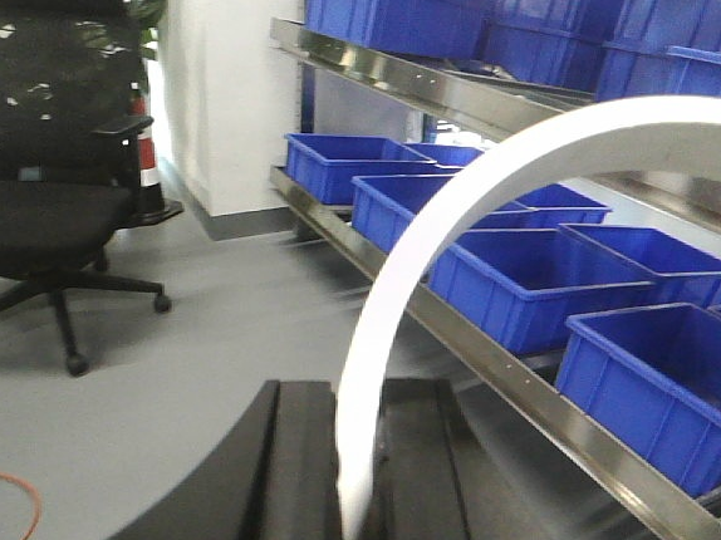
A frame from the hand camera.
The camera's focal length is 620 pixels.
Is the surface at <217, 64> nearer to the camera than the surface at <274, 459>, or the other way round? Tell me briefly.
=> The surface at <274, 459> is nearer.
closest to cam between the surface at <263, 128> and the surface at <68, 155>? Tell me briefly.
=> The surface at <68, 155> sits closer.
Could you estimate how far the surface at <696, 30> is from the camera? Roughly is fine. Tell me briefly.
=> Around 1.4 m.
The surface at <6, 172> and the surface at <697, 106>: which one is nearer to the camera? Tell me briefly.
=> Going with the surface at <697, 106>.
